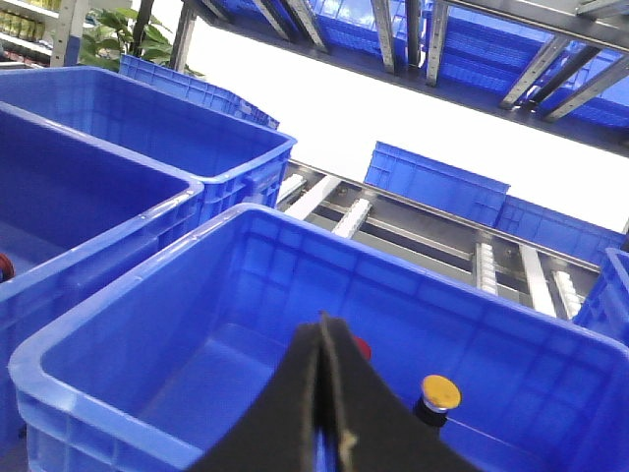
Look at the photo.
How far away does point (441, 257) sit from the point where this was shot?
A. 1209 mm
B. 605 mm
A
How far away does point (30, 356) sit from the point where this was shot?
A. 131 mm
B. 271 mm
B
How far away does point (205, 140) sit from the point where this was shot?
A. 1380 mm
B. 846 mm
B
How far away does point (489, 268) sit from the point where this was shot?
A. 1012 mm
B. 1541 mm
A
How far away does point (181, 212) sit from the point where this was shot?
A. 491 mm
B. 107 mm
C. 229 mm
A
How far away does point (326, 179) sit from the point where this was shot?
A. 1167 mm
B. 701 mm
A
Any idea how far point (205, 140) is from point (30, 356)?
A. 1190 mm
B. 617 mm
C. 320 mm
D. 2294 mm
B
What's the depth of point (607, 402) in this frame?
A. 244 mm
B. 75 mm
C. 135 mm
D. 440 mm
D
